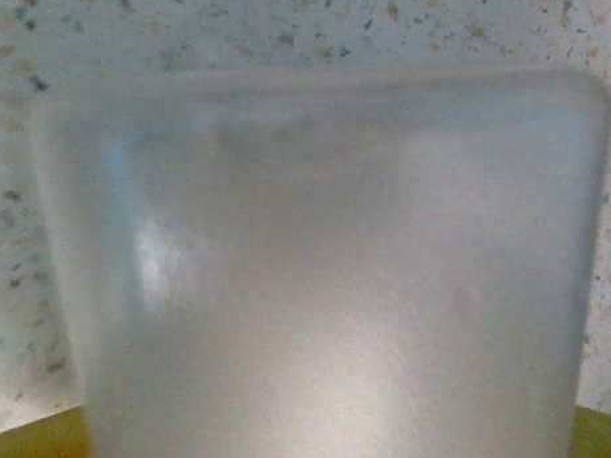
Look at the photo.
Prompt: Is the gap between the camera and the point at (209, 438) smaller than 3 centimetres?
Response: no

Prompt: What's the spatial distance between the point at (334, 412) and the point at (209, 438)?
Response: 13 millimetres or so.

